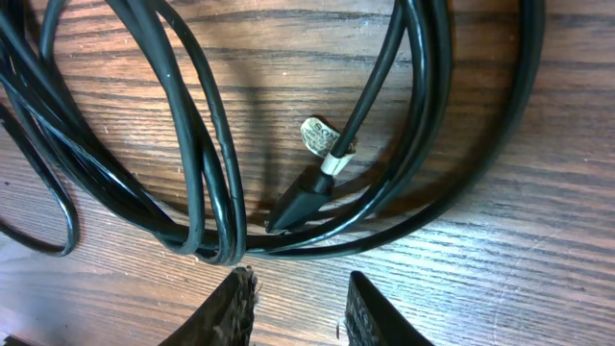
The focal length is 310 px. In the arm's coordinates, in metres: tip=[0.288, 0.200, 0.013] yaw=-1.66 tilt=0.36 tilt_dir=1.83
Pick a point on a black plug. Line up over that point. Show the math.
Black plug: pixel (305, 200)
Going straight down, the gripper lands at: (319, 249)
Gap right in the picture ≈ -0.005 m
Gap up in the picture ≈ 0.022 m
Picture right, in the arm's axes = (cos(yaw), sin(yaw)) = (cos(-1.66), sin(-1.66)) = (-0.089, -0.996)
Picture up, in the arm's axes = (-sin(yaw), cos(yaw)) = (0.996, -0.089)
Move = gap right × picture right + gap up × picture up = -0.005 × (-0.089, -0.996) + 0.022 × (0.996, -0.089) = (0.022, 0.003) m
Goal = tip + move = (0.288, 0.200) + (0.022, 0.003) = (0.310, 0.203) m
Distance to move = √(0.022² + 0.003²) = 0.022 m
Lined up already (within 0.02 m)? 0.022 ≥ 0.02, so no
